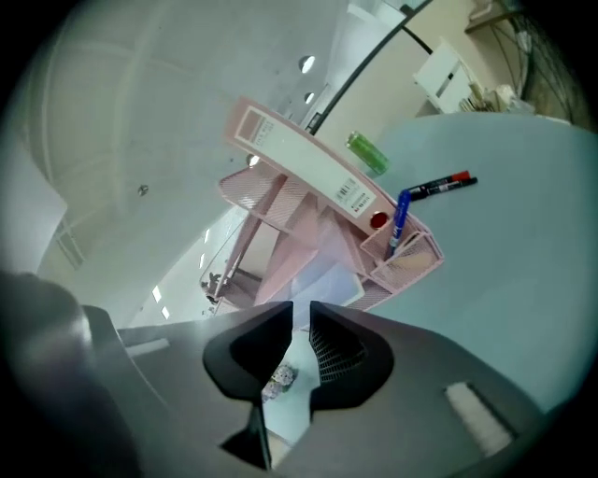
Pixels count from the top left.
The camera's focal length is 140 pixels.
The estimated depth of the white folder at (307, 160) from the camera is 6 inches.
The depth at the blue pen at (399, 220) is 6 inches.
The depth at the spot at (334, 208) is 7 inches.
A straight line from the white folder at (307, 160) to the blue pen at (399, 220) would be 5 inches long.
The z-distance from the camera to the spot at (174, 203) is 98 inches.
In this image, the depth of the spot at (244, 139) is roughly 6 inches.
For the spot at (176, 207) versus the spot at (407, 148), the deeper object is the spot at (176, 207).
In this image, the depth of the spot at (362, 276) is roughly 7 inches.
